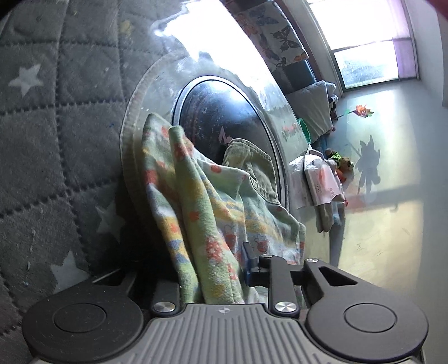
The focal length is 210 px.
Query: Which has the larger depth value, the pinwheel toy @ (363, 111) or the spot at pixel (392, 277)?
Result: the pinwheel toy @ (363, 111)
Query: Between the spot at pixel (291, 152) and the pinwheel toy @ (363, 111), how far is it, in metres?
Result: 2.140 m
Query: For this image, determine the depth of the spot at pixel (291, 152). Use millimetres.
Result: 438 mm
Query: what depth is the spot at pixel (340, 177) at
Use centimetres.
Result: 184.3 cm
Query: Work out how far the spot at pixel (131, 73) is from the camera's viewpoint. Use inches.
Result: 5.2 in
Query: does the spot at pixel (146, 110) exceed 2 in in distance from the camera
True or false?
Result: true
